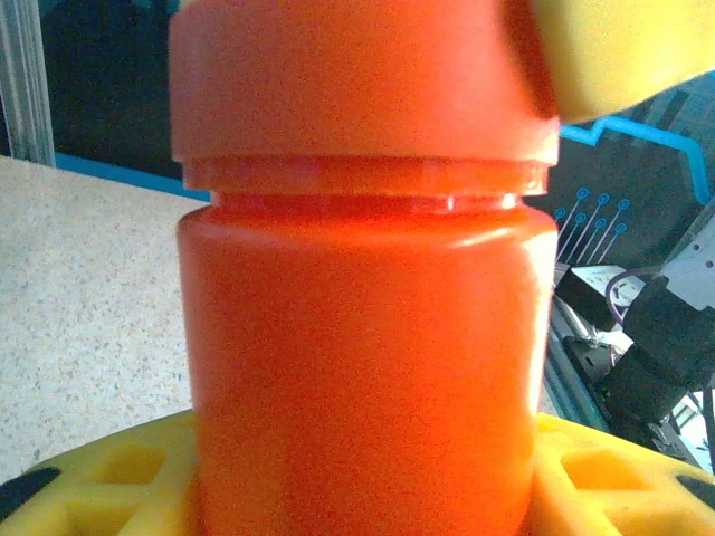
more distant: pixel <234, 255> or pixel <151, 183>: pixel <151, 183>
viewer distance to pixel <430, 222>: 0.05m
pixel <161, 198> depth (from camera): 0.58m
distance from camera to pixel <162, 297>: 0.43m
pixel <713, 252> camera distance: 0.35m
